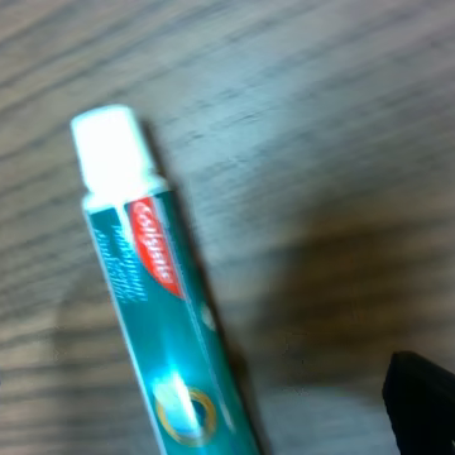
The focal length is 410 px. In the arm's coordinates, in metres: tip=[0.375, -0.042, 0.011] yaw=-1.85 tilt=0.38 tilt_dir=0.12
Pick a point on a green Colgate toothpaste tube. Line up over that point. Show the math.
Green Colgate toothpaste tube: pixel (201, 422)
Where the gripper would land: (185, 370)
Error right in the picture ≈ 0.005 m
Error up in the picture ≈ -0.012 m
Picture right, in the arm's axes = (cos(yaw), sin(yaw)) = (cos(-1.85), sin(-1.85)) = (-0.276, -0.961)
Picture up, in the arm's axes = (-sin(yaw), cos(yaw)) = (0.961, -0.276)
Move = error right · picture right + error up · picture up = 0.005 · (-0.276, -0.961) + (-0.012) · (0.961, -0.276) = (-0.013, -0.001) m
Goal = tip + move = (0.375, -0.042) + (-0.013, -0.001) = (0.362, -0.043) m
Distance to move = √((-0.013)² + (-0.001)²) = 0.013 m
Lined up before the move (within 0.02 m)? 0.013 < 0.02, so yes
